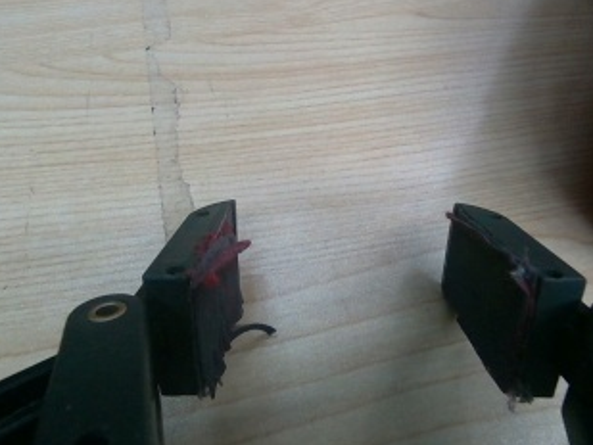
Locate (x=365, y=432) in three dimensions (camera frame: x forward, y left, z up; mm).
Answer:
(90, -15, -46)

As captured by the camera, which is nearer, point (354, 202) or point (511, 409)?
point (511, 409)

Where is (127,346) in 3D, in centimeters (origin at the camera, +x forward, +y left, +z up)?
(5.7, 2.3, -1.7)

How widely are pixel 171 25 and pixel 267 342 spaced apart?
125mm

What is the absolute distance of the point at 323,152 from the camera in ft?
0.420

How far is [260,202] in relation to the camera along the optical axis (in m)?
0.119

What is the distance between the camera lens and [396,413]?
0.092 m

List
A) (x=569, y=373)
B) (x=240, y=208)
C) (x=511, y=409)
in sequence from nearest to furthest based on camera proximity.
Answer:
1. (x=569, y=373)
2. (x=511, y=409)
3. (x=240, y=208)

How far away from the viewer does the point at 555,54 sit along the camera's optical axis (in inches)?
5.90

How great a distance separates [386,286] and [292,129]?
0.191ft

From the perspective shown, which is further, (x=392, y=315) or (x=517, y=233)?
(x=392, y=315)

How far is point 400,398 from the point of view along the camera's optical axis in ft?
0.308

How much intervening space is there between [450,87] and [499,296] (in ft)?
0.304

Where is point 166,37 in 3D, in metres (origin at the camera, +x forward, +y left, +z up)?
(0.154, 0.048, 0.068)

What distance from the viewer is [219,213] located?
89 millimetres

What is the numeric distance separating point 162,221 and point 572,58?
0.505 ft

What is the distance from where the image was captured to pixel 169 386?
0.233ft

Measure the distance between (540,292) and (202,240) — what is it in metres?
0.057

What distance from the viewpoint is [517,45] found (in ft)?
0.500

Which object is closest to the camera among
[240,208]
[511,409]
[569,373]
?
[569,373]

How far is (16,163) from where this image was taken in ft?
0.415

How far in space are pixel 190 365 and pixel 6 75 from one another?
0.134 metres

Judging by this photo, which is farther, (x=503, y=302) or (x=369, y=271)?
(x=369, y=271)
